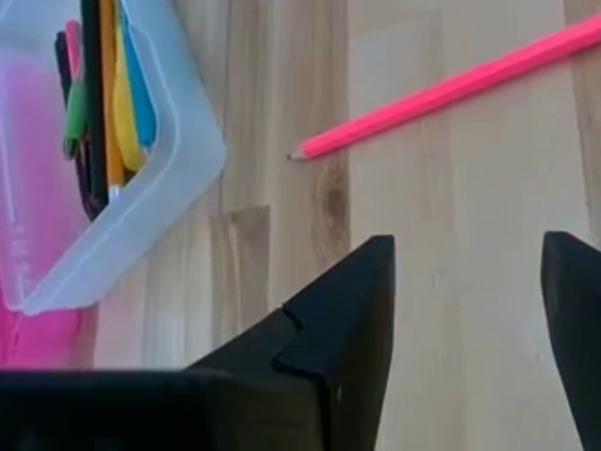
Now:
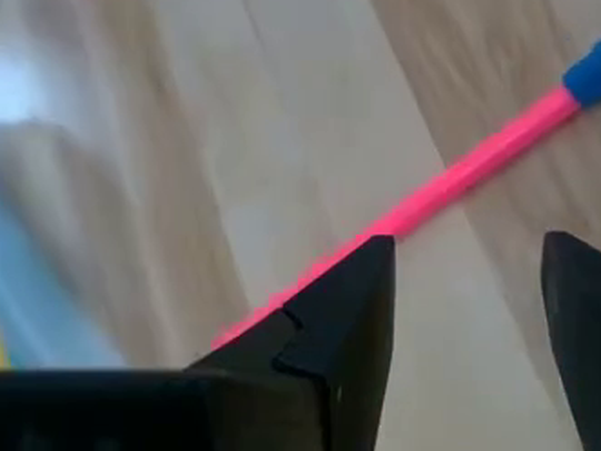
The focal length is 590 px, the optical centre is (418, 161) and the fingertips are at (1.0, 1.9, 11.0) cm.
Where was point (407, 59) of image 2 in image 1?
out of view
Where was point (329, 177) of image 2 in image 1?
[456, 21]
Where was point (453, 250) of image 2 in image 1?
[547, 103]
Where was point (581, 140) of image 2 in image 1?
out of view
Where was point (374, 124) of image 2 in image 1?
out of view
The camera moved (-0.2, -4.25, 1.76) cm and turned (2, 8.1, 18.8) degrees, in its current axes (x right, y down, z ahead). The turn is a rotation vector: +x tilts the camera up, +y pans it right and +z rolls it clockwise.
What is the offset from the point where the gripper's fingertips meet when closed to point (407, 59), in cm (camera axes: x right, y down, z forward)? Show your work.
In image 1: out of view, so can't triangulate
Depth ≈ 17.1 cm
Right of the camera = (x − centre x) × depth / focal length = (407 − 418) × 17.1 / 590 = -0.3 cm
Down from the camera = (y − centre y) × depth / focal length = (59 − 161) × 17.1 / 590 = -3.0 cm
Offset = (right, down, depth) − fingertips = (-0.3, -3.0, 17.1) − (1.0, 1.9, 11.0) = (-1.3, -4.9, 6.1) cm
If I closed now, would that point be between the fingertips? no
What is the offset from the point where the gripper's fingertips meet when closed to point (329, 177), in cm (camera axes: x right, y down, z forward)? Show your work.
In image 1: (456, 21)
Lens distortion: small
With the camera's turn undone = (456, 21) rotated by (-2, -8.1, -18.8) degrees = (330, 50)
Disparity in y = 50 − 177 = -127 px
Pixels from centre = 50 − 161 = -111 px
Depth = (focal length × move down − pixels from centre × move ahead) / disparity = (590 × (-4.25) − (-111) × 1.76) / (-127) = (-2507.5 − (-195.36)) / (-127) = -2312.14 / (-127) = 18.2 cm
Right of the camera = (x − centre x) × depth / focal length = (329 − 418) × 18.2 / 590 = -2.7 cm
Down from the camera = (y − centre y) × depth / focal length = (177 − 161) × 18.2 / 590 = 0.5 cm
Offset = (right, down, depth) − fingertips = (-2.7, 0.5, 18.2) − (1.0, 1.9, 11.0) = (-3.7, -1.4, 7.2) cm
If I closed now, would that point be between the fingertips? no
